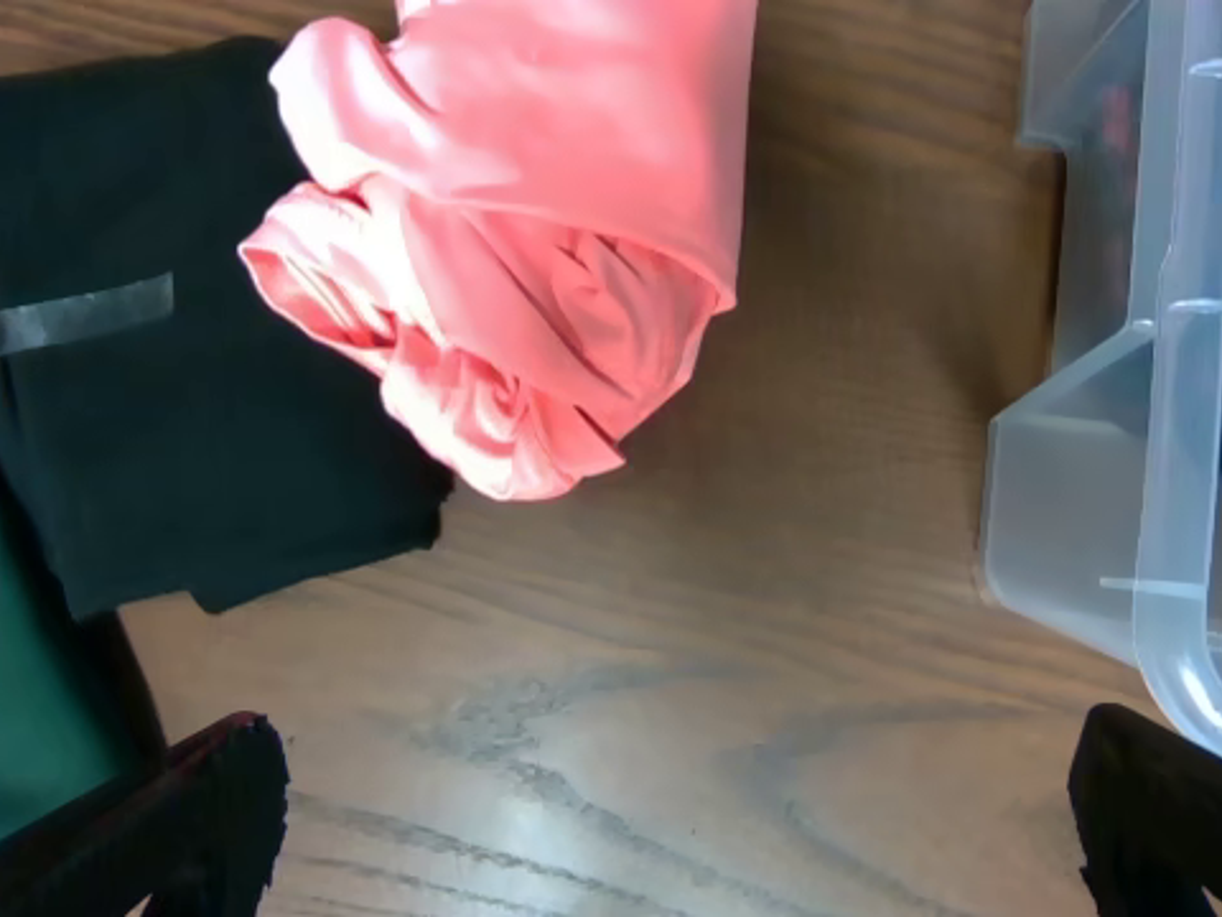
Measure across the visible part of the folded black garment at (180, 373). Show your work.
Physical size ≈ 17.3 cm
Edge pixels: (61, 72), (268, 593)
Size in pixels = sqrt((268 - 61)^2 + (593 - 72)^2) = 561 px
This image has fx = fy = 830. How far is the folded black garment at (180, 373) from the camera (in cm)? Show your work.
Distance = focal length * physical size / size in pixels = 830 * 17.3 / 561 = 25.6 cm
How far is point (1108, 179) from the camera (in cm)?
29.2
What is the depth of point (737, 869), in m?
0.279
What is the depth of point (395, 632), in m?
0.284
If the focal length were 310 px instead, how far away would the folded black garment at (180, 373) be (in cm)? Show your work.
Distance = focal length * physical size / size in pixels = 310 * 17.3 / 561 = 9.6 cm
